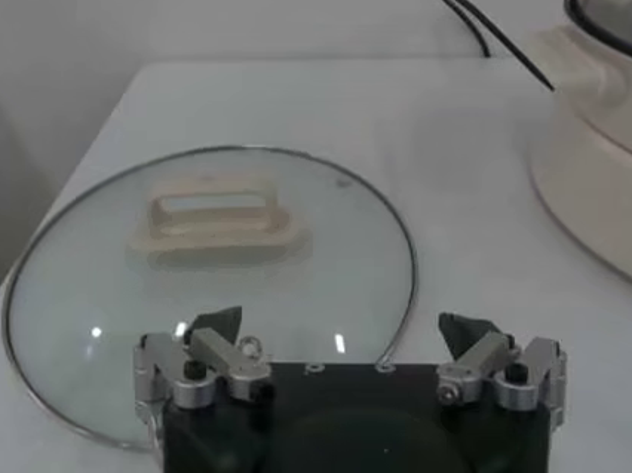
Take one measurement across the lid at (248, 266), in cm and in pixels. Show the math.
True size ≈ 27.9 cm
Edges: (9, 354), (396, 213)
Size in the image = √((396 - 9)² + (354 - 213)²) = 412 px
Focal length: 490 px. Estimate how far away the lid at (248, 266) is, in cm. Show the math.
Distance from the camera = focal length × true size / size in the image = 490 × 27.9 / 412 = 33.2 cm
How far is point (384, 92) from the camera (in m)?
0.568
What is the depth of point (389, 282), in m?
0.336
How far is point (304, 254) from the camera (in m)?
0.355
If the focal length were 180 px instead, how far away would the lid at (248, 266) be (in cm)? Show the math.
Distance from the camera = focal length × true size / size in the image = 180 × 27.9 / 412 = 12.2 cm
